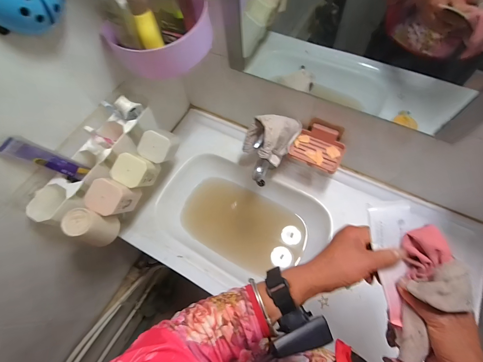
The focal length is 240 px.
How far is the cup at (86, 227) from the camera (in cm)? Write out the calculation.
Edge pixels: (61, 220), (118, 234)
Real span ~ 12.4 cm
Span in pixels = sqrt((118 - 61)**2 + (234 - 220)**2) = 59 px
Distance = focal length * real span / span in pixels = 240 * 12.4 / 59 = 50.4 cm
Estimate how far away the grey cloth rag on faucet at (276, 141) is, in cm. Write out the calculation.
Edge pixels: (295, 119), (272, 165)
Real span ~ 13.0 cm
Span in pixels = sqrt((295 - 272)**2 + (165 - 119)**2) = 51 px
Distance = focal length * real span / span in pixels = 240 * 13.0 / 51 = 61.2 cm
